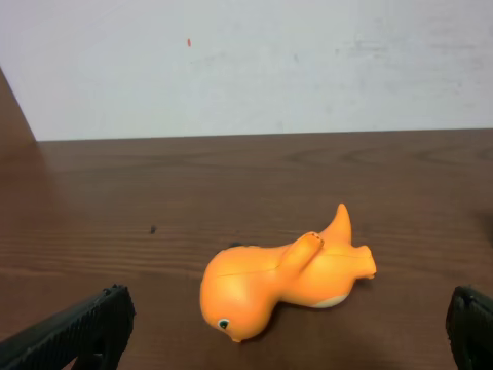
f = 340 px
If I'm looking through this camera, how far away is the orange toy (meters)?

Maybe 0.251 meters.

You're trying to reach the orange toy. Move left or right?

I'd say right.

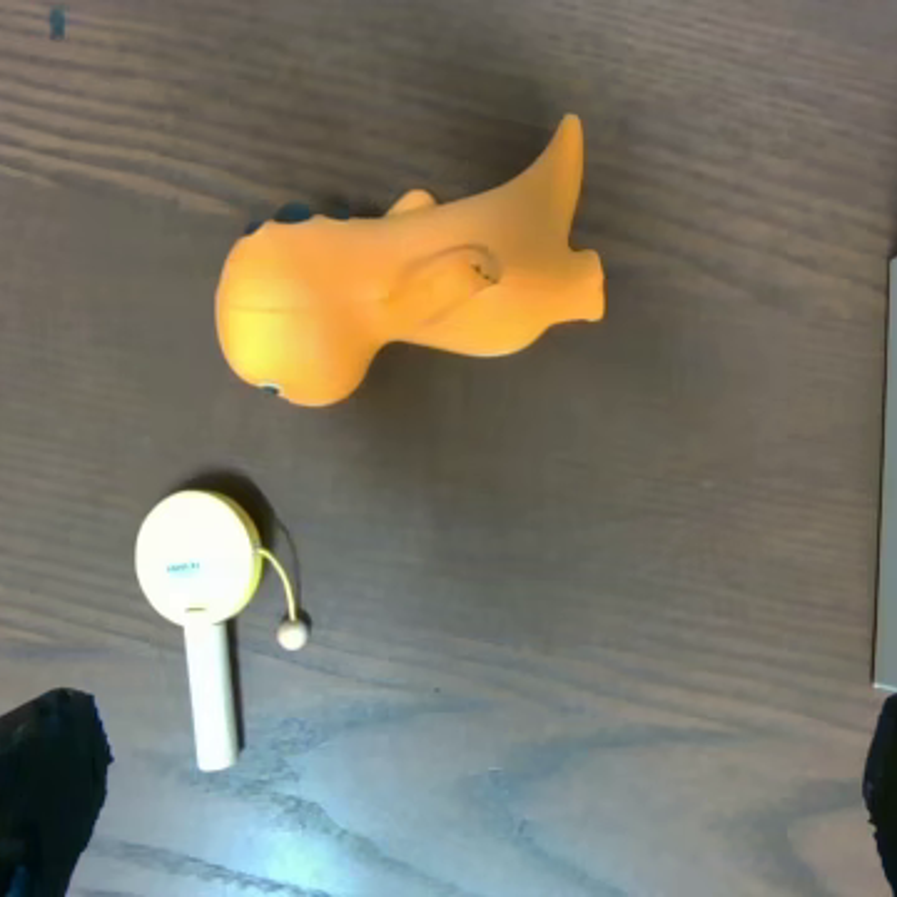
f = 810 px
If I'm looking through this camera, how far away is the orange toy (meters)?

Maybe 0.261 meters.

